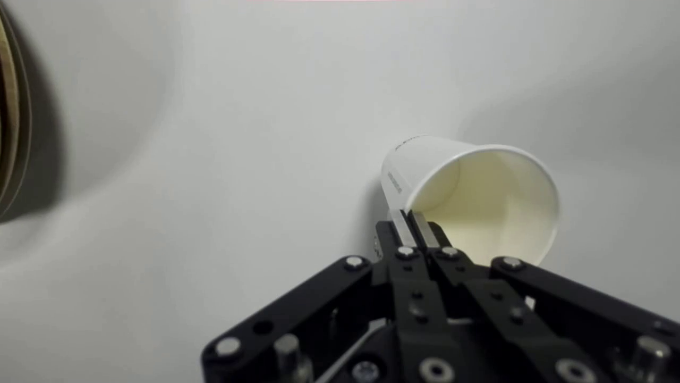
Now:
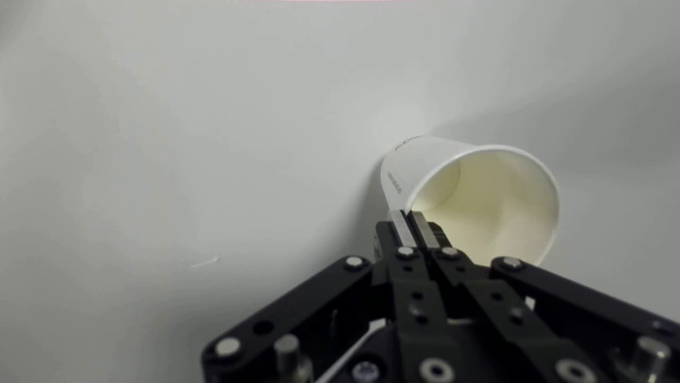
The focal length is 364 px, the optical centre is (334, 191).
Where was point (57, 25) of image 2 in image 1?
[178, 136]
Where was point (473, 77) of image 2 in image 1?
[519, 131]
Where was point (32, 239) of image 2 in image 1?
[152, 310]
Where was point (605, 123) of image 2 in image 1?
[656, 155]
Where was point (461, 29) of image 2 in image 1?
[501, 93]
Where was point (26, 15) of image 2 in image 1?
[157, 132]
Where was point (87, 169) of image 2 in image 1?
[197, 246]
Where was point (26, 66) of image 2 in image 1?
[154, 169]
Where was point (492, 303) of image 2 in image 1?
on the gripper
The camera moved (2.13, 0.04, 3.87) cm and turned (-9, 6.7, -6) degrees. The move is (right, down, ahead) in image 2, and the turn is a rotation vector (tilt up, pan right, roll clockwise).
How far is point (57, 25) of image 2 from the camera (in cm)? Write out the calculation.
In image 1: (178, 136)
Lens distortion: small
Corrected for the turn = (178, 136) rotated by (9, -6.7, 6) degrees = (127, 50)
Shift in x = 127 - 57 = 70 px
Pixels from centre = 127 - 334 = -207 px
Depth = (focal length × move right - pixels from centre × move ahead) / shift = (364 × 2.13 - (-207) × 3.87) / 70 = (775.32 - (-801.09)) / 70 = 1576.41 / 70 = 22.5 cm
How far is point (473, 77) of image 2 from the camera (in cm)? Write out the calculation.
In image 1: (519, 131)
Lens distortion: small
Corrected for the turn = (519, 131) rotated by (9, -6.7, 6) degrees = (481, 93)
Shift in y = 93 - 77 = 16 px
Pixels from centre = 93 - 191 = -98 px
Depth = (focal length × move down - pixels from centre × move ahead) / shift = (364 × 0.04 - (-98) × 3.87) / 16 = (14.56 - (-379.26)) / 16 = 393.82 / 16 = 24.6 cm
